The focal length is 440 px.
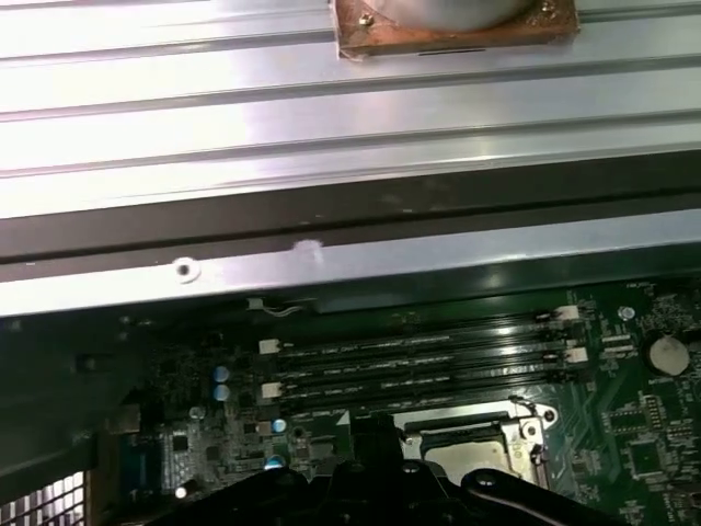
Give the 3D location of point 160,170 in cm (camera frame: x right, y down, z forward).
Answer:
(-11.7, -6.0, 26.9)

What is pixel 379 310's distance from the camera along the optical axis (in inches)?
8.95

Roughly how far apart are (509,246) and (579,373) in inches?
6.94

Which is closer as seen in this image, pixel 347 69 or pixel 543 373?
pixel 543 373

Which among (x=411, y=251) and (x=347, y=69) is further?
(x=347, y=69)

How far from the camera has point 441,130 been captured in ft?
0.907

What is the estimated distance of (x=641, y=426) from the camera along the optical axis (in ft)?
0.715

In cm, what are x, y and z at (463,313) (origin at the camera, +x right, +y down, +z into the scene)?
(6.0, 2.4, 22.7)

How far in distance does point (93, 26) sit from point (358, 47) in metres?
0.180

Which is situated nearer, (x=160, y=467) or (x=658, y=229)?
(x=658, y=229)

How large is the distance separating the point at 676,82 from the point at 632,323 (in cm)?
17.6

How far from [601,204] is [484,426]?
0.159 m

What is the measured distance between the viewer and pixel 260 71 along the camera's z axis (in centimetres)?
28.3

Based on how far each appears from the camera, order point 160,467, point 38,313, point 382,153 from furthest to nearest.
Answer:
point 382,153, point 160,467, point 38,313

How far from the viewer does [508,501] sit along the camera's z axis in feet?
0.323

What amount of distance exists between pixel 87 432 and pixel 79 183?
0.174 meters

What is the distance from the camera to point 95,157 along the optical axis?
270 millimetres

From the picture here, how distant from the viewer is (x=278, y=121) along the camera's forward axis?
0.276 m

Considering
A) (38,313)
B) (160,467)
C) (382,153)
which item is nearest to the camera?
(38,313)

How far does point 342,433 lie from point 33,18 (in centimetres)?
33.5

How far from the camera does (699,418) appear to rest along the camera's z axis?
0.219m

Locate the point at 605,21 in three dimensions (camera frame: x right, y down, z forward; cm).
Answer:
(17.5, -16.8, 29.3)

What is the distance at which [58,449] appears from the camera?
0.142 m
